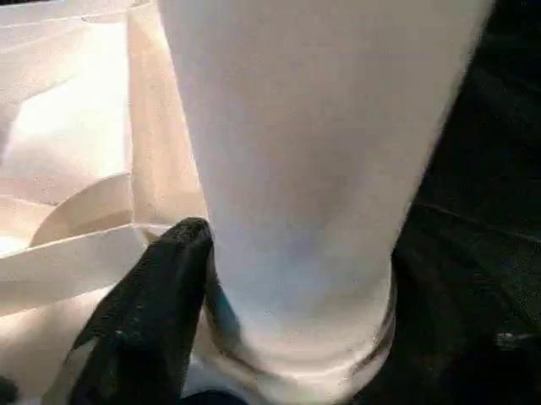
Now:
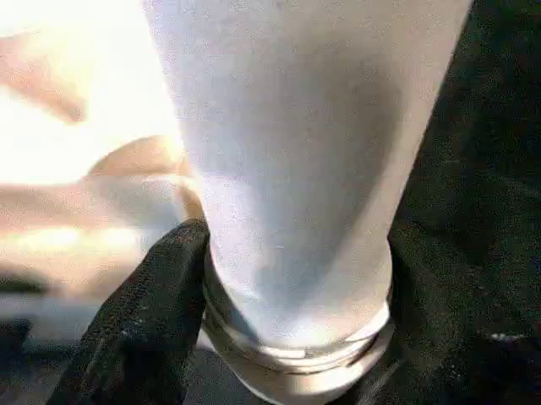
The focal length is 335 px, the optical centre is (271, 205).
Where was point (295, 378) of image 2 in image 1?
out of view
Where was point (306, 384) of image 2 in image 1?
out of view
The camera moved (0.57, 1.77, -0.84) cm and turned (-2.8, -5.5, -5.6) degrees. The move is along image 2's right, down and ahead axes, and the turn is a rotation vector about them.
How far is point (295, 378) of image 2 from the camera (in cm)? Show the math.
Same point in image 1: out of view, so can't triangulate
Depth by eye: about 8.4 cm
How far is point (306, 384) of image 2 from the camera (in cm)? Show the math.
Same point in image 1: out of view, so can't triangulate
Depth by eye: about 8.4 cm
